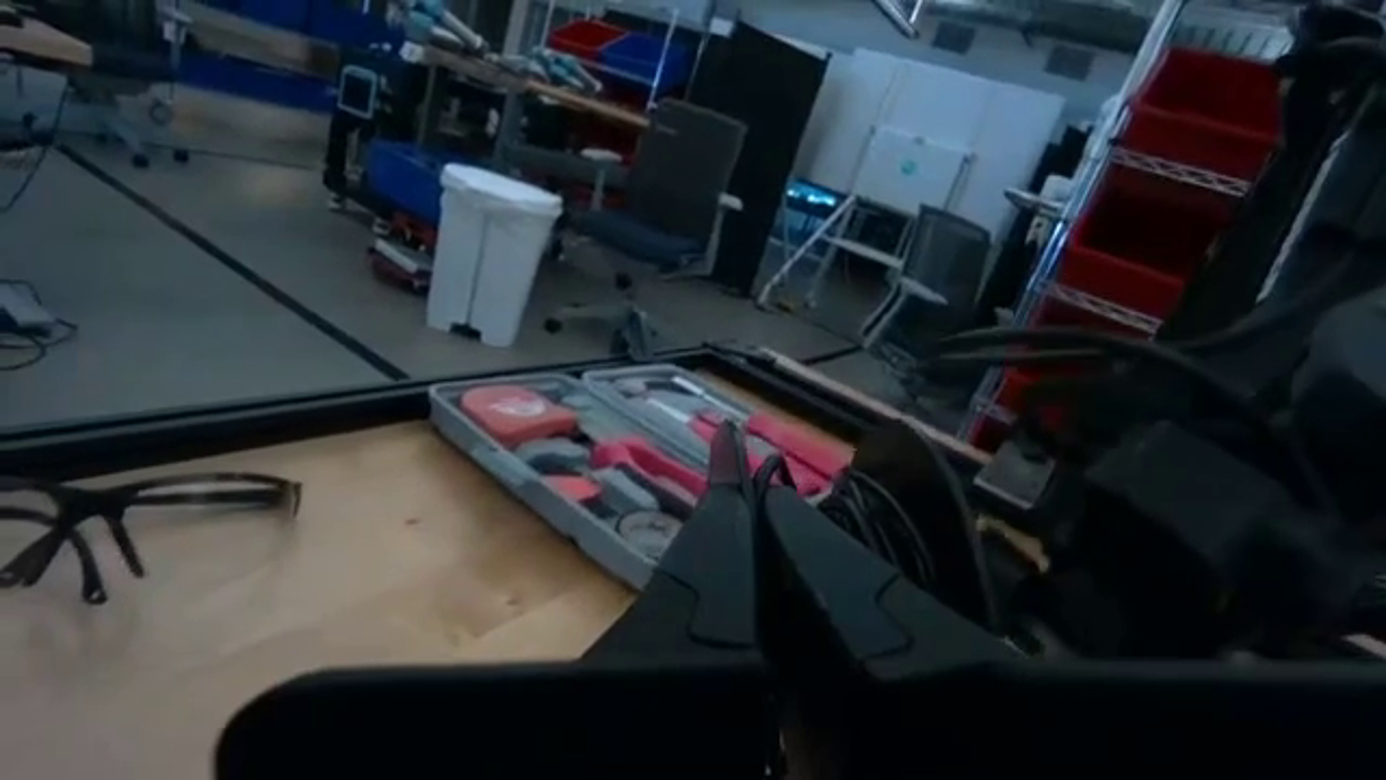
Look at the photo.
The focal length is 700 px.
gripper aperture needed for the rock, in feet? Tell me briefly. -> This photo doesn't show any rock.
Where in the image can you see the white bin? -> (494, 252)
